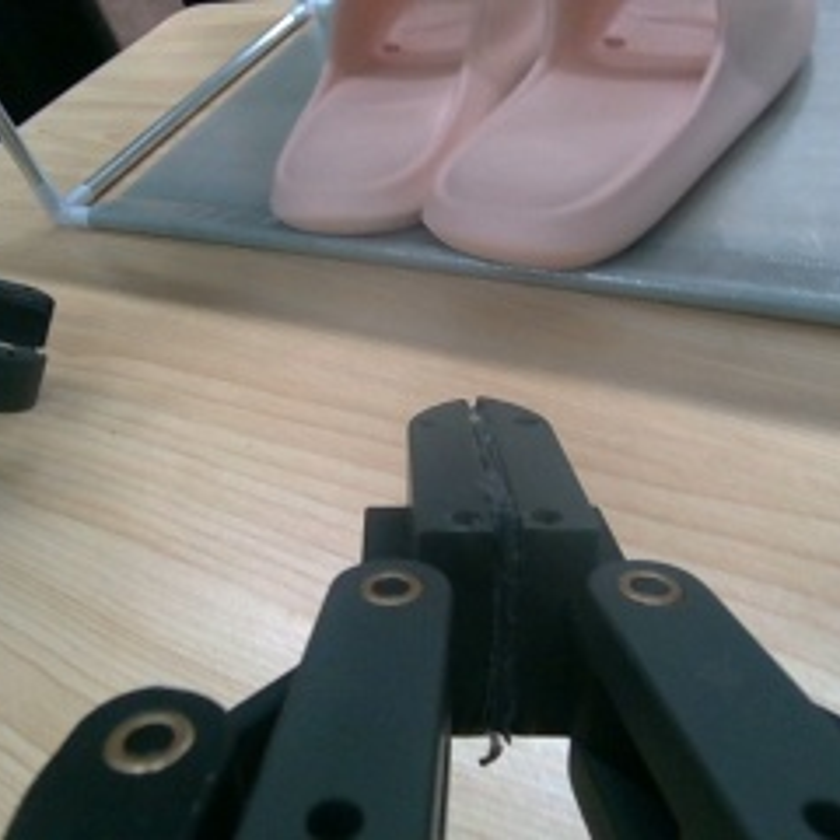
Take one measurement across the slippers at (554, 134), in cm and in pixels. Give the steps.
Physical size ≈ 19.6 cm
Opposite edges: (288, 134), (740, 134)
Size in the image = 740 - 288 = 452 px
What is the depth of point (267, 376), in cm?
30.1
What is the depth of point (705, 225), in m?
0.291
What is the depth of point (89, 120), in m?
0.523
